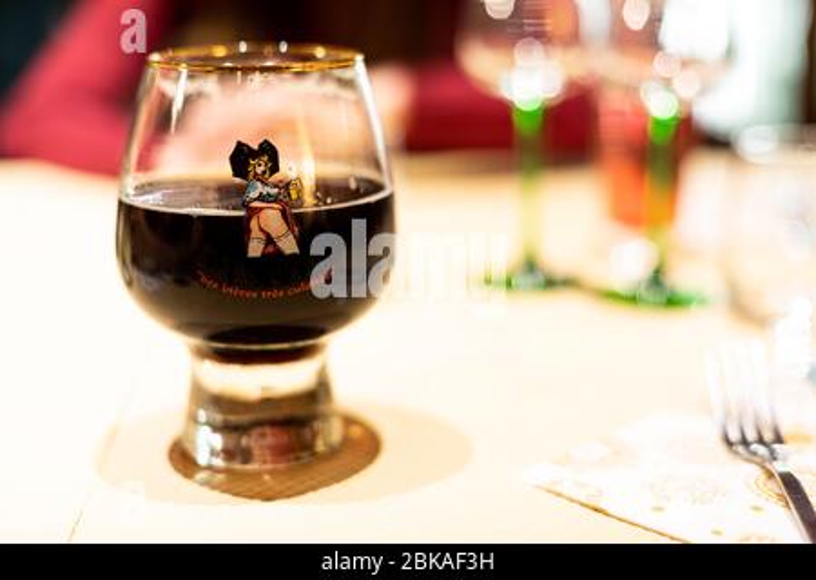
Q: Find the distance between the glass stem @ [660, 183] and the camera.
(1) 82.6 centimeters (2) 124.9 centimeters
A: 1
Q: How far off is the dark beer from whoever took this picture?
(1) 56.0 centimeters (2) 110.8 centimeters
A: 1
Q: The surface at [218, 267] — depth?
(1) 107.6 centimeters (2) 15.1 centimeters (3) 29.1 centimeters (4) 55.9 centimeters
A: 4
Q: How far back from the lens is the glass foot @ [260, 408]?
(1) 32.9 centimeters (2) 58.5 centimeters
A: 2
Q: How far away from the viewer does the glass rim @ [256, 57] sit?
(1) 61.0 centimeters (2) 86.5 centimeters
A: 1
